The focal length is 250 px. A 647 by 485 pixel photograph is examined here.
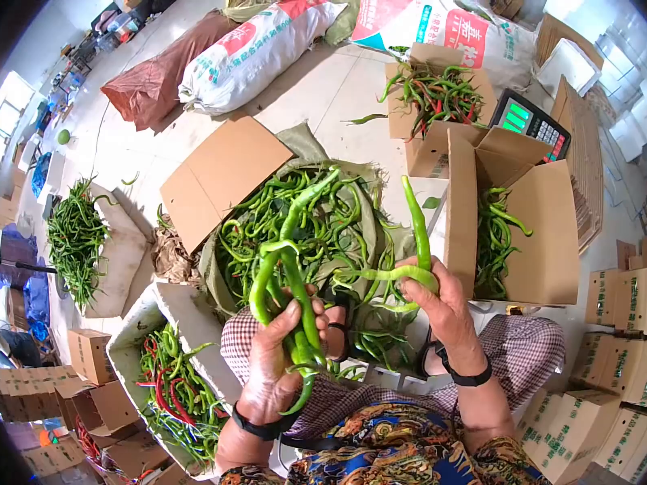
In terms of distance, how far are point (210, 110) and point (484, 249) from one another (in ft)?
3.554

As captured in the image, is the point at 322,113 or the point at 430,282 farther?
the point at 322,113

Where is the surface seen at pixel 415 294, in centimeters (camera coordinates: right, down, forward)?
(10.6, 6.0, 26.7)

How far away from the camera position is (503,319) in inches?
18.13

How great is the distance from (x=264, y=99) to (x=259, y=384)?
1075 mm

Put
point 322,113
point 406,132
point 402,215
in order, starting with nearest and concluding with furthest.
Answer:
point 406,132 < point 402,215 < point 322,113

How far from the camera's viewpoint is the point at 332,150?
857mm

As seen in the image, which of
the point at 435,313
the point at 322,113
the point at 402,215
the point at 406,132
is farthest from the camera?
the point at 322,113

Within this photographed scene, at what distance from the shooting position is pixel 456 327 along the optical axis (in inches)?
9.62

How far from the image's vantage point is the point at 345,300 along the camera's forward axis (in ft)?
2.369

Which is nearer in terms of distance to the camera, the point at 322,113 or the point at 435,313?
the point at 435,313

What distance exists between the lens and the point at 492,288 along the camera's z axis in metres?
0.540

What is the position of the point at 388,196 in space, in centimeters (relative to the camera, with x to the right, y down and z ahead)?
(21.6, -15.4, 79.9)

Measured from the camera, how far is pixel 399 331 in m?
0.704

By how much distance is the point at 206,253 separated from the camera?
746 millimetres

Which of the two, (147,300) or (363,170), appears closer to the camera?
(147,300)

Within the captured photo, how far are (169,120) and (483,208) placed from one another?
1437 millimetres

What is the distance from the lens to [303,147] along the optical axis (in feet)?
2.782

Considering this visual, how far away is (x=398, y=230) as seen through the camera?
0.740 metres

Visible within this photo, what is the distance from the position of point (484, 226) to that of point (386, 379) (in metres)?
0.543

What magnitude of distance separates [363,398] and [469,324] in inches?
11.15

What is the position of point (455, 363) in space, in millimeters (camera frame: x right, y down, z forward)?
(179, 166, 275)

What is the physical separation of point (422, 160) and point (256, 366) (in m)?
0.695
